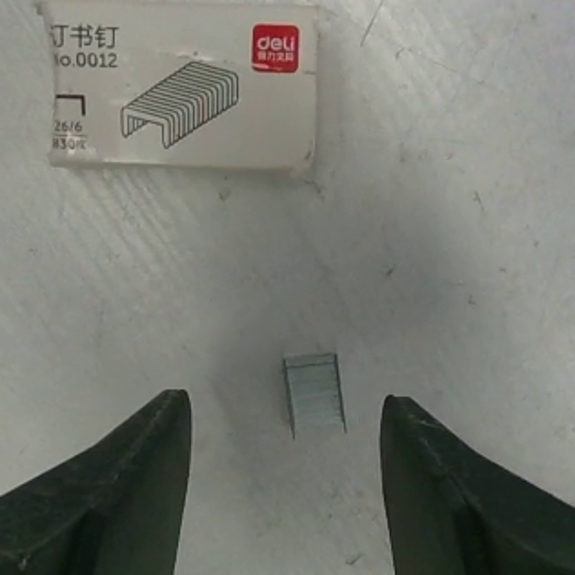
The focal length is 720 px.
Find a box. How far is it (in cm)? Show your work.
Location: (166, 86)
Endpoints: (55, 83), (315, 89)
Apparent span = √((315 − 55)² + (89 − 83)²) = 260 px
Real span ≈ 4.8 cm
Distance from the camera = focal length × real span / apparent span = 720 × 4.8 / 260 = 13.3 cm
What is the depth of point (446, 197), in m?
0.155
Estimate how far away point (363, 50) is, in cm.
14.6
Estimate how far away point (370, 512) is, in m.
0.181
